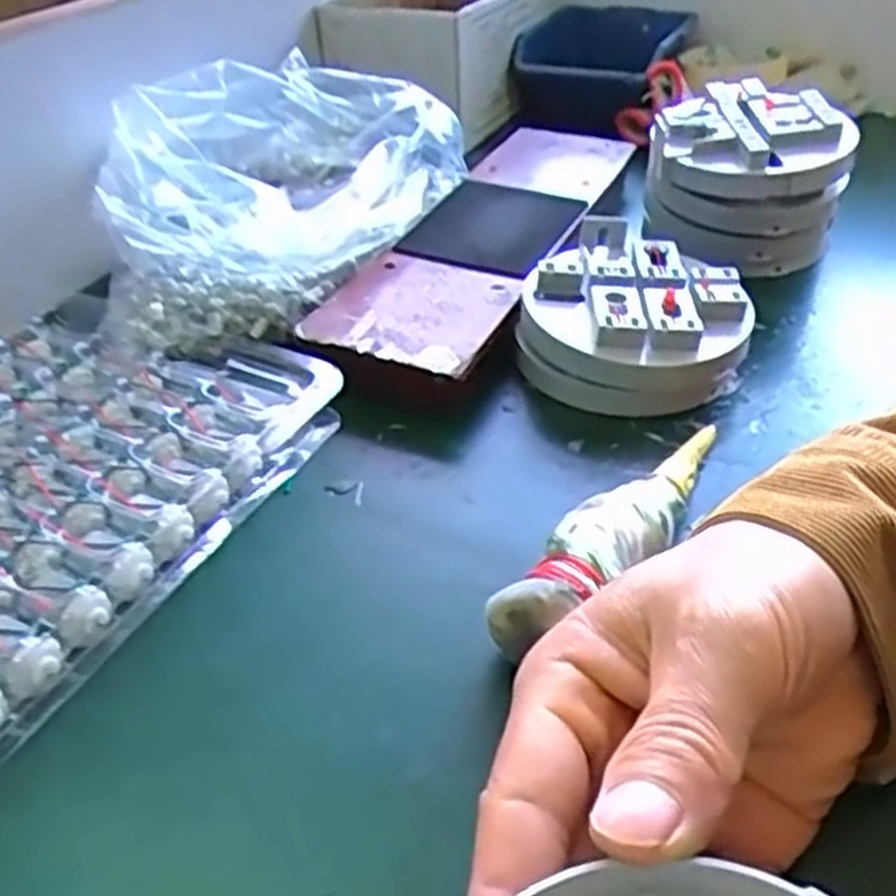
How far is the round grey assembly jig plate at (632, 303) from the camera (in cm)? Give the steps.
Endpoints: (543, 259), (737, 347)
Real span ~ 10.1 cm
Span in pixels = sqrt((737 - 543)**2 + (347 - 259)**2) = 213 px
Focal length ~ 900 px
Distance = focal length * real span / span in pixels = 900 * 10.1 / 213 = 42.7 cm
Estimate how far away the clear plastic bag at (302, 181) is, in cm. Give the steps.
Endpoints: (97, 181), (461, 181)
Real span ~ 20.0 cm
Span in pixels = 461 - 97 = 364 px
Distance = focal length * real span / span in pixels = 900 * 20.0 / 364 = 49.5 cm
